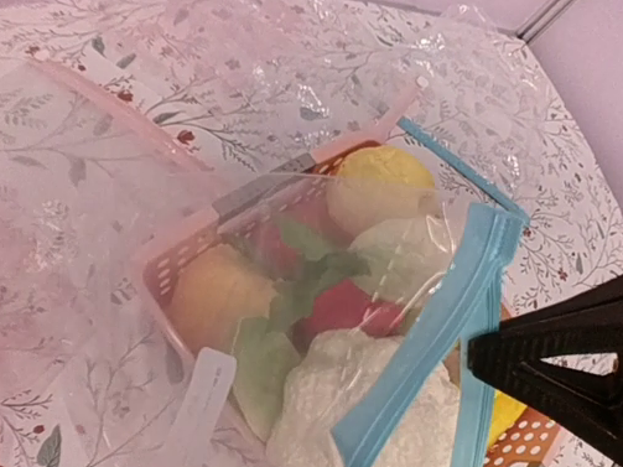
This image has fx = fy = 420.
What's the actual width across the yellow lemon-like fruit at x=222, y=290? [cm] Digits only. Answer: 6.0
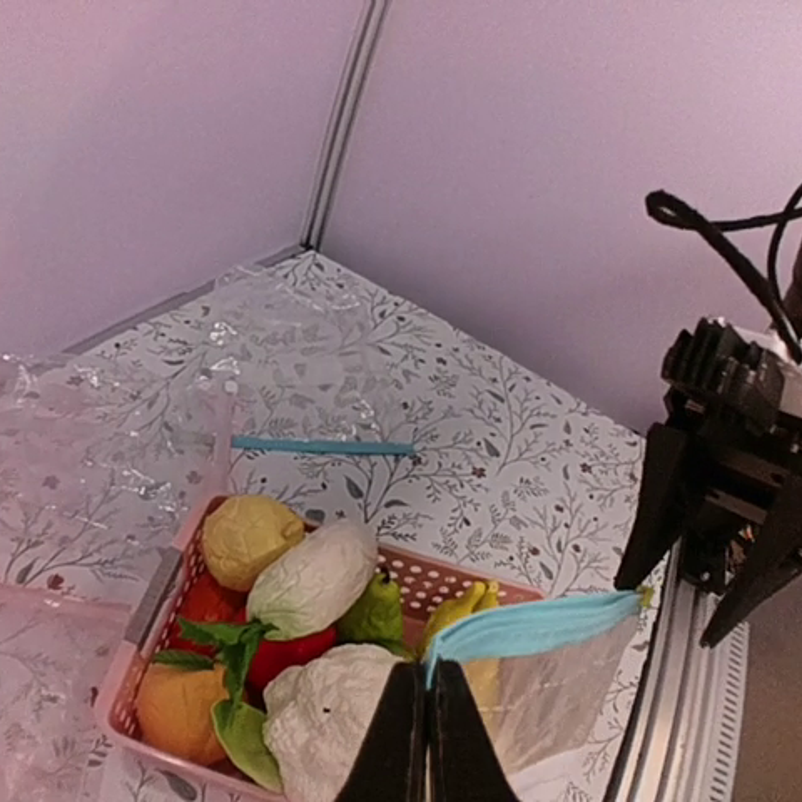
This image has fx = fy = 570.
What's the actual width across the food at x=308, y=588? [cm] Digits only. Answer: 5.2
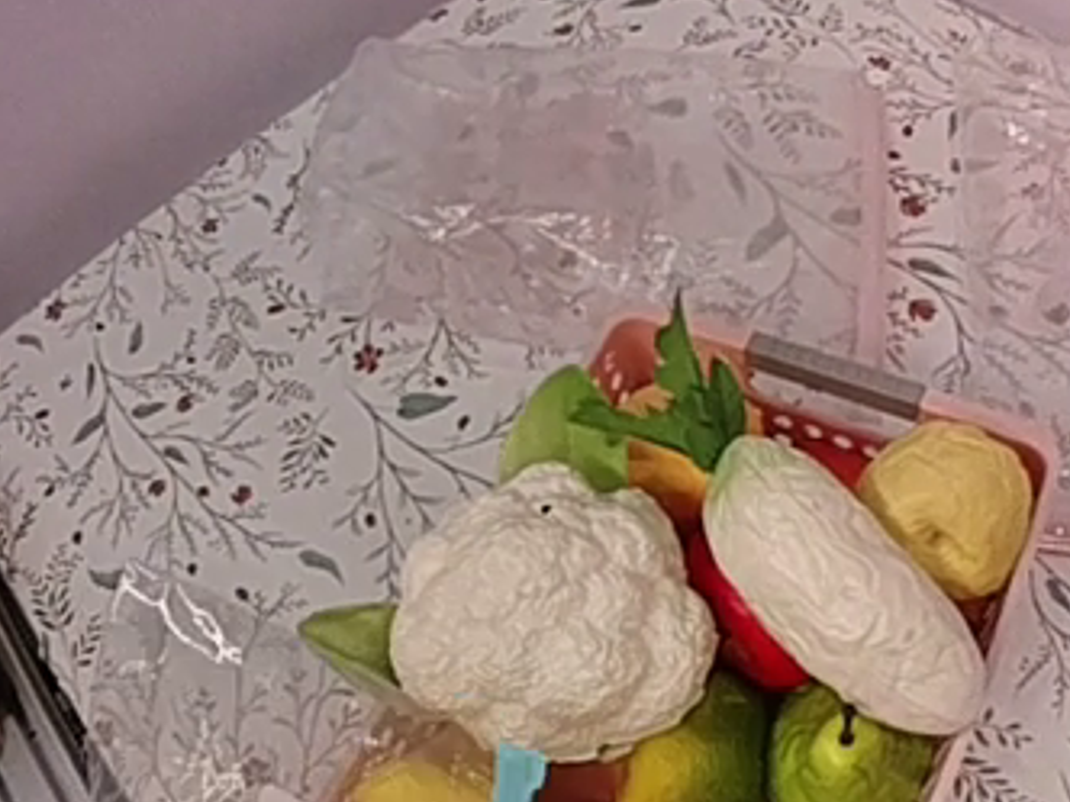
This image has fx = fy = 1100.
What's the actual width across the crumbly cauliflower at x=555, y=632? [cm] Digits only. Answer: 11.1
